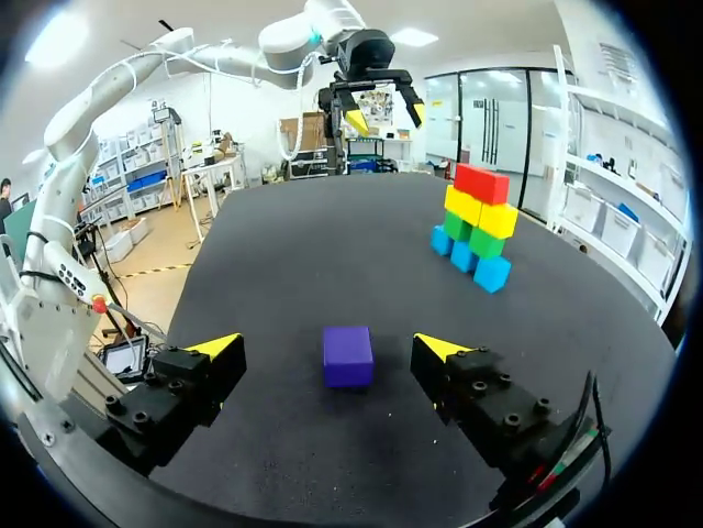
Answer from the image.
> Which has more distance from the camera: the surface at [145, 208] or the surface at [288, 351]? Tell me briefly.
The surface at [145, 208], I'd say.
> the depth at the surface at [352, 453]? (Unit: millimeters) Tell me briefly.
97 mm, roughly.
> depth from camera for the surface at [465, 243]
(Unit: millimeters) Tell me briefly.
Maybe 243 mm.
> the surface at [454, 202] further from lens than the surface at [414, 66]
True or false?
False.
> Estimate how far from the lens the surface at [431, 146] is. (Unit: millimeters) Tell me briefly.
4579 mm or so.
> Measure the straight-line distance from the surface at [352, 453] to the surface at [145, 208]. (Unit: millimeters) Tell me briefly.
They're about 4825 mm apart.
